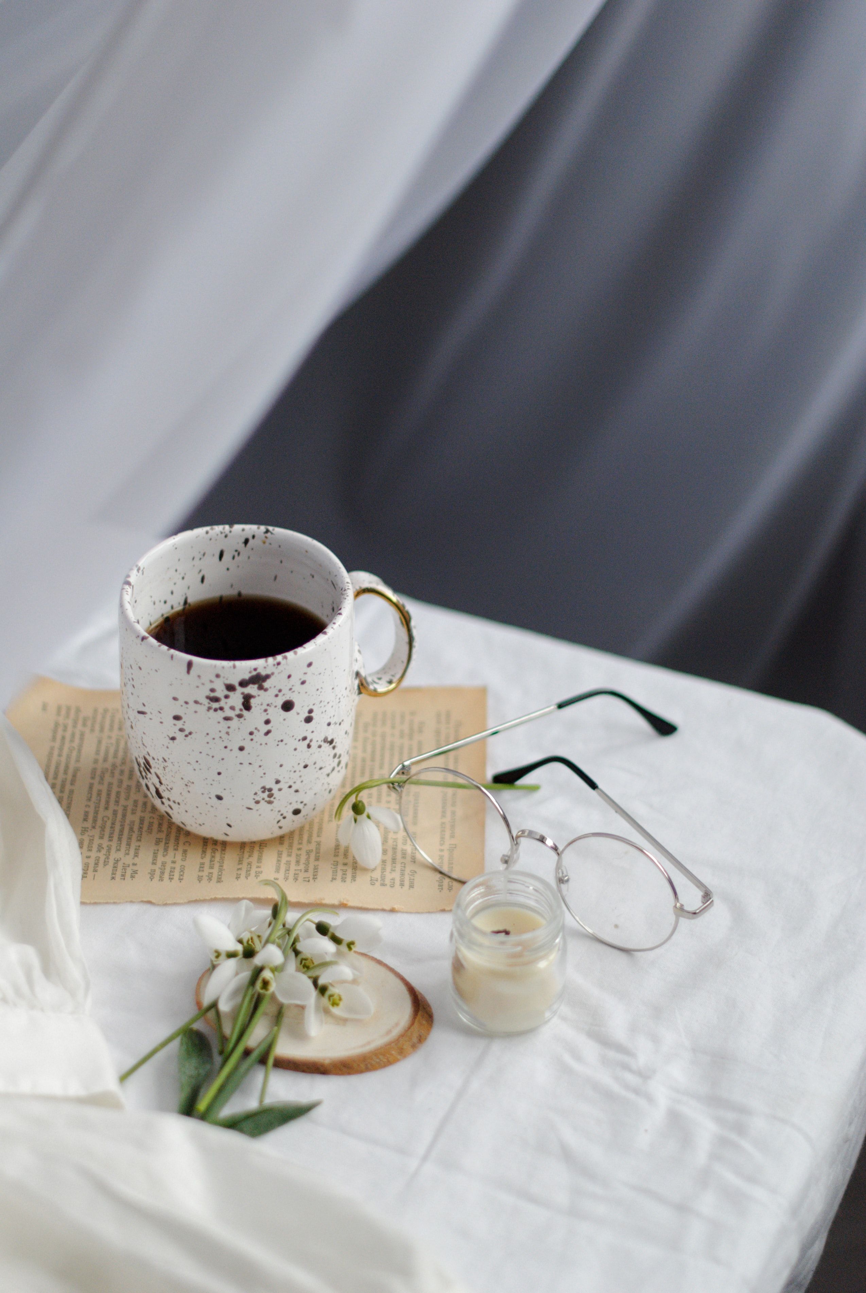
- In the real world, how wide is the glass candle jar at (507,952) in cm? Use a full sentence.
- The width of the glass candle jar at (507,952) is 3.9 cm.
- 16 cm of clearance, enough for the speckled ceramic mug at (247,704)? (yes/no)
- yes
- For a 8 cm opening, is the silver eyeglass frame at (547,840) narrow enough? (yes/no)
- no
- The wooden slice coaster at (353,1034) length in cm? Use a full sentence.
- The maximum extent of the wooden slice coaster at (353,1034) is roughly 7.7 cm.
